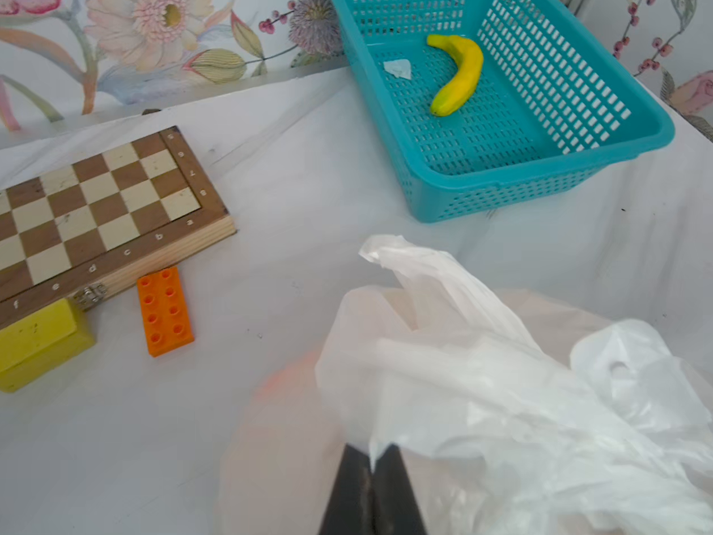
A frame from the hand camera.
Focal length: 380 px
Q1. If a point cloud filter discards everything beyond a cutoff distance, which of the yellow block near 29,342 or the banana could survive while the other is cut?
[1] the yellow block
[2] the banana
A1. [1] the yellow block

Q2. Which of the banana or the orange block near 165,319 has the larger y coordinate if y increases upward in the image?
[1] the banana
[2] the orange block
A2. [1] the banana

Q3. Facing the camera, which way do I nudge the orange block near 165,319 so it gets nearer the banana, my right or left?
[1] left
[2] right
A3. [1] left

Q4. Which way should the wrist shift in the image, left or right, to go from hovering above the banana to hovering above the yellow block near 29,342?
[1] left
[2] right
A4. [1] left

Q5. A rangefinder aimed at the yellow block near 29,342 accidentally measured the banana instead. Is the resulting reading for the yellow block near 29,342 too low or too high?
[1] too low
[2] too high
A5. [2] too high

Q6. To hold on to the chessboard near 38,234 for as long as possible while panning, which way should the camera go, left or right?
[1] right
[2] left
A6. [2] left

